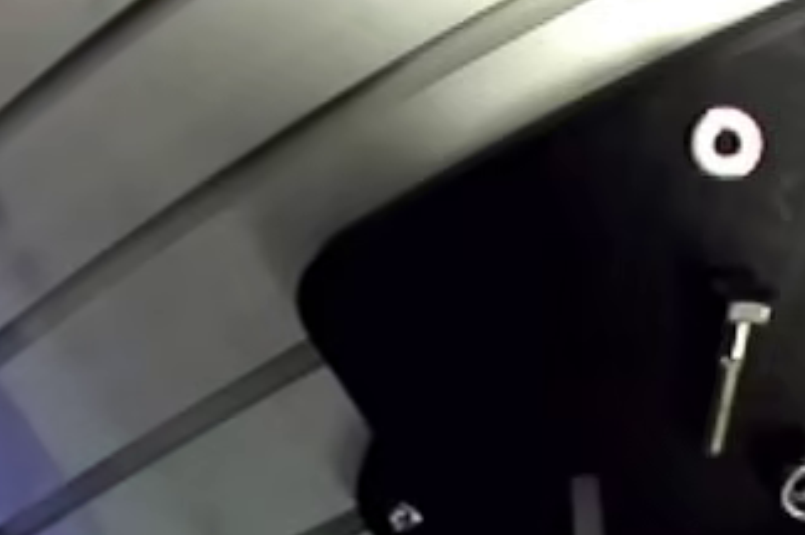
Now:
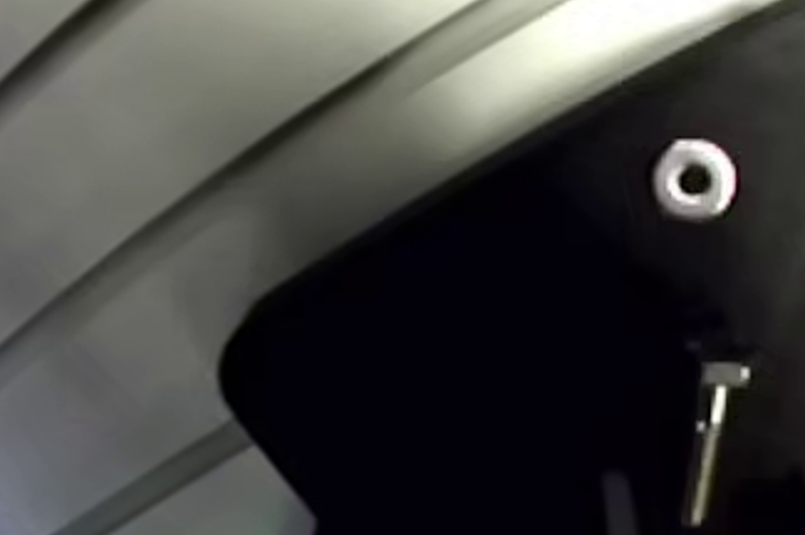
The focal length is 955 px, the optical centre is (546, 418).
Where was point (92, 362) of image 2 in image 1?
[168, 289]
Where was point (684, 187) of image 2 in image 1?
[718, 148]
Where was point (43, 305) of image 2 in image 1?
[126, 234]
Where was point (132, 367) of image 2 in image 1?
[206, 294]
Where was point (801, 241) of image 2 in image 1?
out of view
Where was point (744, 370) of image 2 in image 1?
[765, 310]
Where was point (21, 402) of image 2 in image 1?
[94, 325]
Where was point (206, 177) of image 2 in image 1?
[292, 121]
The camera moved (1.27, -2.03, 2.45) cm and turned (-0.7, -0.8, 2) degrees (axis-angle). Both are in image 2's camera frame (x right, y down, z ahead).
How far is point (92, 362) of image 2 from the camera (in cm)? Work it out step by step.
Same point in image 1: (168, 289)
Lens distortion: too large to triangulate
Depth by eye ≈ 21.4 cm
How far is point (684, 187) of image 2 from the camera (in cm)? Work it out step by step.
Same point in image 1: (718, 148)
Lens distortion: too large to triangulate
Depth by eye ≈ 19.6 cm
